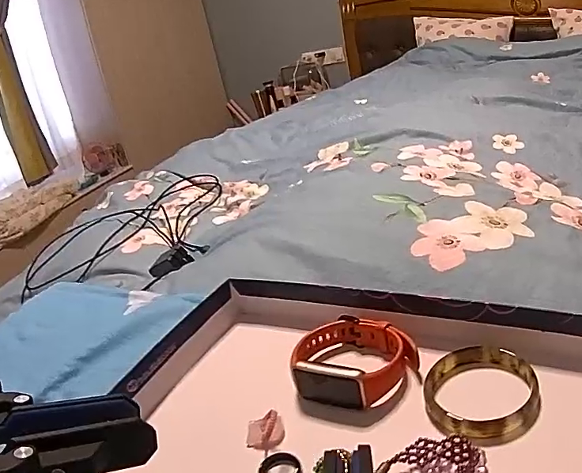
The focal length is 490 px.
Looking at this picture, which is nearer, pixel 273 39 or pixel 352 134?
pixel 352 134

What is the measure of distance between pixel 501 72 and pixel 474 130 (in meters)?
0.82

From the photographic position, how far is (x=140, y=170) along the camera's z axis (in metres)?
2.63

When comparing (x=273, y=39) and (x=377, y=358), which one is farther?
(x=273, y=39)

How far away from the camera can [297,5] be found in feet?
8.14

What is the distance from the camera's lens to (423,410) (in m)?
0.24

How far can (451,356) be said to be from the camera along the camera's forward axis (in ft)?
0.84

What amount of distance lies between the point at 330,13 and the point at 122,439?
2590 mm

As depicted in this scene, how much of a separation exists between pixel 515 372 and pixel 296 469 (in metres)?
0.13

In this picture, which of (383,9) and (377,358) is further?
(383,9)

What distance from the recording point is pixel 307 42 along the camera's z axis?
8.388 feet

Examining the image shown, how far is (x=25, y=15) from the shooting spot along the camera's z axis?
7.541ft

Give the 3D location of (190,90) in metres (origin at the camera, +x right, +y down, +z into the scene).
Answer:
(-0.609, -0.903, 2.831)

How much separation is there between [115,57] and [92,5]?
339mm

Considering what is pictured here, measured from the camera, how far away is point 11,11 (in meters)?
2.21

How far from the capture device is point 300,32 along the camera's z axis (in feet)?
8.38

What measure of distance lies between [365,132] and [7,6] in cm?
229.3

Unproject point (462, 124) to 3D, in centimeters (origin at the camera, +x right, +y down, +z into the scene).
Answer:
(32.7, -23.3, 90.4)

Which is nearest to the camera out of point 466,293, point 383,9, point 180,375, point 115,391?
point 115,391

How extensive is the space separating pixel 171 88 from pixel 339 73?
963 mm

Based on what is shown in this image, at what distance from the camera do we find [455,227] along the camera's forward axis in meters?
0.52

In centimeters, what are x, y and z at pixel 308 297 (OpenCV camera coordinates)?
(1.2, 4.1, 32.7)

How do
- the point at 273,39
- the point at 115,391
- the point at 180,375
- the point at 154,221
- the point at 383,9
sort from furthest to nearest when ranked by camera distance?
1. the point at 273,39
2. the point at 383,9
3. the point at 154,221
4. the point at 180,375
5. the point at 115,391
